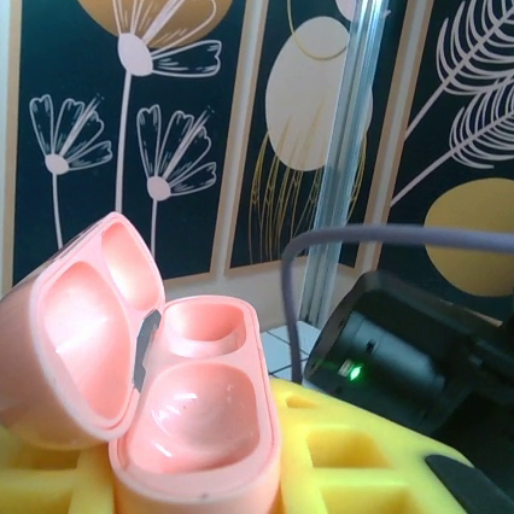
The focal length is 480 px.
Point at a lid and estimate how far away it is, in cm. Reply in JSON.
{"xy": [70, 384], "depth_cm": 5.8}
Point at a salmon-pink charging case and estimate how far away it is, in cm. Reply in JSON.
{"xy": [182, 412], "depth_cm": 7.0}
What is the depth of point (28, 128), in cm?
50.9
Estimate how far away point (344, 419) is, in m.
0.07
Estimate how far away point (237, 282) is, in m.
0.80
